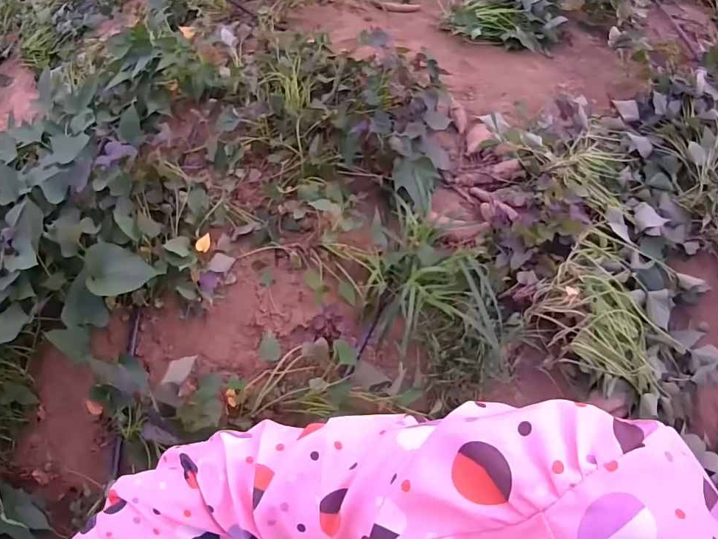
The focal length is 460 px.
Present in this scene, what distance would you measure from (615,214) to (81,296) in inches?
45.57

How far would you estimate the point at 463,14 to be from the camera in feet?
4.38

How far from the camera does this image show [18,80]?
5.127ft

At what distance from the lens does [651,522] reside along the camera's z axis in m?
0.13

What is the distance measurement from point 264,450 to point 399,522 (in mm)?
135

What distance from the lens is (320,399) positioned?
0.74 meters

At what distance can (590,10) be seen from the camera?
4.348 feet

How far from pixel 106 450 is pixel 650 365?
1.13 m

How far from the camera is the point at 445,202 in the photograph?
1.06 metres

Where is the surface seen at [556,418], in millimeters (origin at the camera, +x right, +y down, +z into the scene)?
(81, 61, 167)

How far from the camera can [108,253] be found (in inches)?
28.75

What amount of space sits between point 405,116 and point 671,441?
34.57 inches

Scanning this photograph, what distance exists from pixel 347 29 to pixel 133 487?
1427mm

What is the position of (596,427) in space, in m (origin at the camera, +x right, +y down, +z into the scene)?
(0.098, 0.066, 0.161)

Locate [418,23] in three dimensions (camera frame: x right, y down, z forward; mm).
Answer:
(214, -863, 1424)

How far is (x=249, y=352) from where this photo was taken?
0.86 m

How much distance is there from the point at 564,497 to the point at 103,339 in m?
0.96

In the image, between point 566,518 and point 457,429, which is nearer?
point 566,518

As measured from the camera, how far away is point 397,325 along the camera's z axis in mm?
836
